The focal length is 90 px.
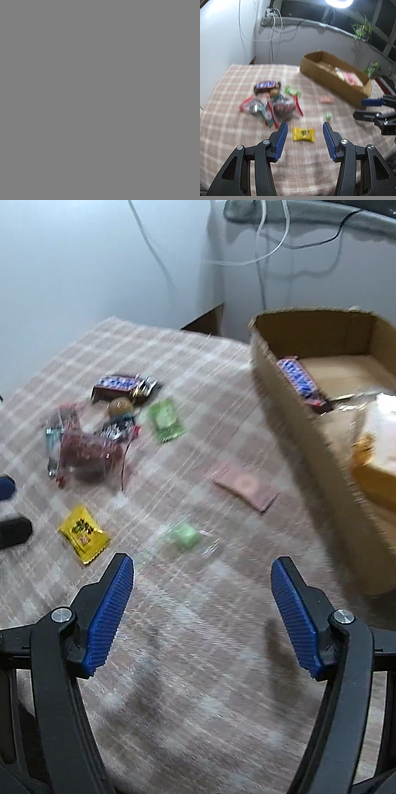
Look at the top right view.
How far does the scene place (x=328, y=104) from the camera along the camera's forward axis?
0.252 meters

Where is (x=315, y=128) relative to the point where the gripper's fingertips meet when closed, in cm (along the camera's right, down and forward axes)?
(2.8, 3.1, 6.7)

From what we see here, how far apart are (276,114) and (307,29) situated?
0.650 meters

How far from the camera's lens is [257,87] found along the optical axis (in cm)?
23.5

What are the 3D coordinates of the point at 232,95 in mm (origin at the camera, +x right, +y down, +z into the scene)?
(-195, -9, 222)

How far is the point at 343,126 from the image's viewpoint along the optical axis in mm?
208

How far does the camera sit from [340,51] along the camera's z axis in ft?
2.184

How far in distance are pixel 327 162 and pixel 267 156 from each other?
144 mm

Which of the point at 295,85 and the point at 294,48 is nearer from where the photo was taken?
the point at 295,85

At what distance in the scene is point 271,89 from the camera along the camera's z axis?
0.249 m

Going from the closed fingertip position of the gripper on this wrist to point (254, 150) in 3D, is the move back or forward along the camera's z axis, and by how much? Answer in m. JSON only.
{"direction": "back", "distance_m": 0.063}

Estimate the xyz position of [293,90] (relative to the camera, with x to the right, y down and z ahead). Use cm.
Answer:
(-1.4, -2.2, 26.3)

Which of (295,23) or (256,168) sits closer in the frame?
(256,168)

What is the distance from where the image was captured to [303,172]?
131mm

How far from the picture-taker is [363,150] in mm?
56

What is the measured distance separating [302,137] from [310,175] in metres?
0.080

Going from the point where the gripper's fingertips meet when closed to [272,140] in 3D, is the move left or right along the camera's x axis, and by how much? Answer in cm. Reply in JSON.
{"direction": "left", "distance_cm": 3.5}

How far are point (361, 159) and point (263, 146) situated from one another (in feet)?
0.291

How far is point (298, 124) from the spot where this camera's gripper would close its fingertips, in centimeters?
7.3

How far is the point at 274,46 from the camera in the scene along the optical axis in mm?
631

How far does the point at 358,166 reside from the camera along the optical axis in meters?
0.134

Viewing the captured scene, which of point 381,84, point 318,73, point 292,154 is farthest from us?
point 381,84

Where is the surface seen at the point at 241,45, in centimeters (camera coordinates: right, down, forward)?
(-32.7, -29.8, 39.7)

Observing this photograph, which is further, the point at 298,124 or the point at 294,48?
the point at 294,48

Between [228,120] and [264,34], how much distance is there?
64.8 cm

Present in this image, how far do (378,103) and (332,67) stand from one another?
29.5cm

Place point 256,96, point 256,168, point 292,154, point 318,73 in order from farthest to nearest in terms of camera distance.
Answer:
point 318,73, point 256,96, point 292,154, point 256,168
